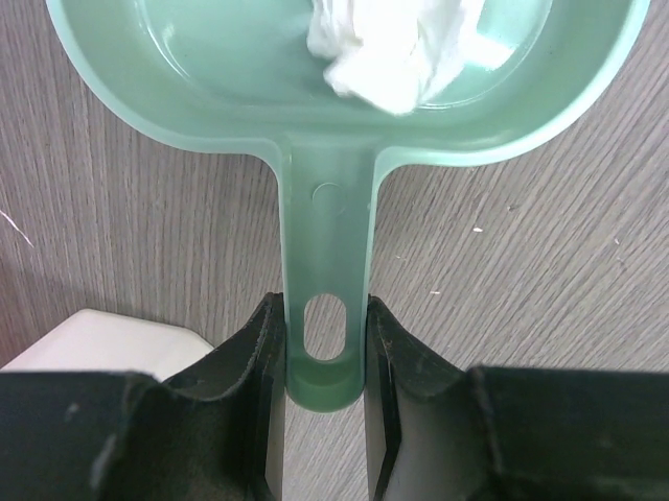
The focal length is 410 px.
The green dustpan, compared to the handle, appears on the left side in the image.
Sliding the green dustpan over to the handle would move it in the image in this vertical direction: down.
